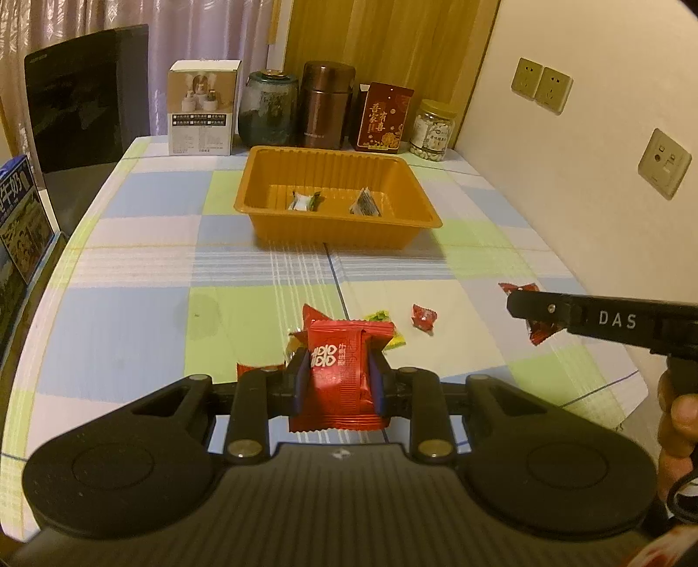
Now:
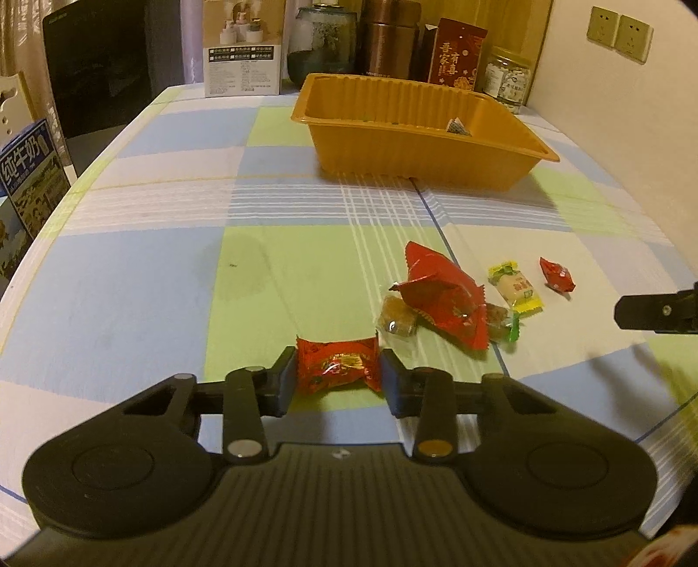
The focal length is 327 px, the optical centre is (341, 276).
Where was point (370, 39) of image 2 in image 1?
[308, 104]
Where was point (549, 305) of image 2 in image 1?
[410, 340]
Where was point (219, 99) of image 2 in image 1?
[180, 158]
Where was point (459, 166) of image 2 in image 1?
[359, 235]
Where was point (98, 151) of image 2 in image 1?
[72, 187]
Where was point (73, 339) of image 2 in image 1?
[95, 365]
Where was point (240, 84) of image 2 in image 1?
[197, 145]
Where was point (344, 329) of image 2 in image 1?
[265, 357]
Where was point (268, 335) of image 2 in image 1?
[220, 361]
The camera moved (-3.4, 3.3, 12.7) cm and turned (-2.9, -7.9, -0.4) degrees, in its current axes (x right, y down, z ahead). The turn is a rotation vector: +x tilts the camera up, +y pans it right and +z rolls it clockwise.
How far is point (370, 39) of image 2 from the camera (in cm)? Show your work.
Match in image 1: (308, 104)
Lens distortion: too large to triangulate
Depth by eye ≈ 47.2 cm
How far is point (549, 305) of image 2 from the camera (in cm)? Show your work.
Match in image 1: (410, 340)
Lens distortion: too large to triangulate
Depth by eye ≈ 21.7 cm
